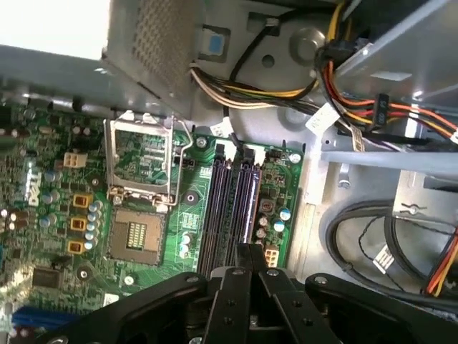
**camera fixed. does the processor socket at pixel (137, 233) move left or right to get centred horizontally?**
right

**Is the processor socket at pixel (137, 233) too wide relative to a 2 centimetres gripper opening?**
Yes

**Given the location of the green main board at pixel (43, 144), what camera-frame translation (left/right, up/down, forward/back) would bring the thin ram at pixel (250, 208) to it? In centimetres, please.**
left by 15.8, up by 4.7, forward by 1.7

**Up or down: where is the processor socket at pixel (137, 233) in the image relative to the green main board at pixel (43, 144)?**
down

